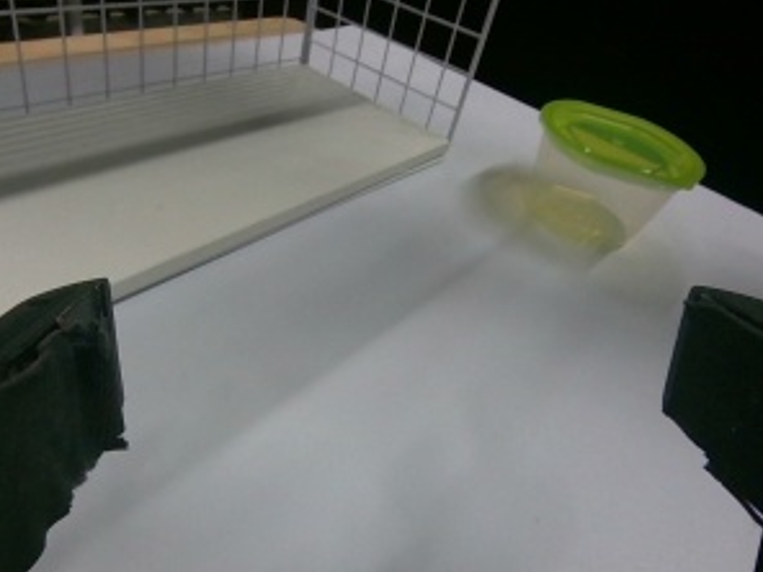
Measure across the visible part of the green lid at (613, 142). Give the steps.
Physical size ≈ 10.0 cm
Edges: (542, 119), (703, 172)
Apparent size = √((703 − 542)² + (172 − 119)²) = 169 px
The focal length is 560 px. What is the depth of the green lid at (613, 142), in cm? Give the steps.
Distance from the camera = focal length × physical size ÷ apparent size = 560 × 10.0 ÷ 169 = 33.1 cm
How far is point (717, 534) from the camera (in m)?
0.21
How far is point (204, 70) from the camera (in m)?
0.41
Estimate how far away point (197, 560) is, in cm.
17.1
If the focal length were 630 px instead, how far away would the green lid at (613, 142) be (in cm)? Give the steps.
Distance from the camera = focal length × physical size ÷ apparent size = 630 × 10.0 ÷ 169 = 37.3 cm
